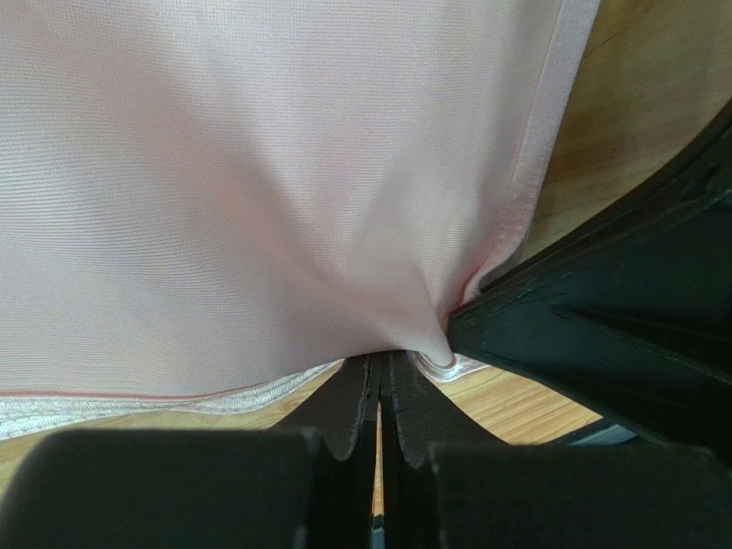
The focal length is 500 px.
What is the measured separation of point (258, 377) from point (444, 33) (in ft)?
0.347

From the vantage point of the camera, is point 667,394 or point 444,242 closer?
point 667,394

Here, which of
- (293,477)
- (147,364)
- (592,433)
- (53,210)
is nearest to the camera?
(293,477)

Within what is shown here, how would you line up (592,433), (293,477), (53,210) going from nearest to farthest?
1. (293,477)
2. (53,210)
3. (592,433)

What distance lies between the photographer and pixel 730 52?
14.1 centimetres

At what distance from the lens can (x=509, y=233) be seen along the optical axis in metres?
0.146

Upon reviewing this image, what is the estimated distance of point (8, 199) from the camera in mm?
111

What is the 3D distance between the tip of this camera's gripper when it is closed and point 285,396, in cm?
3.5

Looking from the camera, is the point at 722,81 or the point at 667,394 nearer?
the point at 667,394

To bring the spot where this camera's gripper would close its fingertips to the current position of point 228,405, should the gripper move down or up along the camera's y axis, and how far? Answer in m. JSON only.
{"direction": "down", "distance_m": 0.019}

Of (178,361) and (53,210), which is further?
(178,361)

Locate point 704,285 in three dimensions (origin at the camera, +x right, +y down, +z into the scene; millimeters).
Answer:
(73, 2, 103)

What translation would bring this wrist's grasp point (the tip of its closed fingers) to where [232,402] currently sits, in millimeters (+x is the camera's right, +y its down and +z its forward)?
(-45, 18, 0)

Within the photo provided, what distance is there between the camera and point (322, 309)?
0.142 meters

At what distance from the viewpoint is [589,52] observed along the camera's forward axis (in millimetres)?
129

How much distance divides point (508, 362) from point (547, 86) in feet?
0.250

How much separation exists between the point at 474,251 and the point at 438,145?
3.4cm

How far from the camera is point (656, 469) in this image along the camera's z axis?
31 mm

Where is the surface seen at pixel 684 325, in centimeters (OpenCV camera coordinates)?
(7.2, 1.2, 10.9)

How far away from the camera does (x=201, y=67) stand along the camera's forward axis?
0.352ft

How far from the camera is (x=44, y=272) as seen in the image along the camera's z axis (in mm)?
120

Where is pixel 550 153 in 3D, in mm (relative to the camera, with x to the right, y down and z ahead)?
(53, -35, 140)

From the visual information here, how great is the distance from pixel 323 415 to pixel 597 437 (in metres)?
0.183

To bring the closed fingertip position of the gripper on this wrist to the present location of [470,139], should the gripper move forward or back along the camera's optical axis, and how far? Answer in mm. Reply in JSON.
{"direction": "back", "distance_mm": 18}

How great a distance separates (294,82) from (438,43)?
3.6 centimetres

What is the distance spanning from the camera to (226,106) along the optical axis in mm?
113
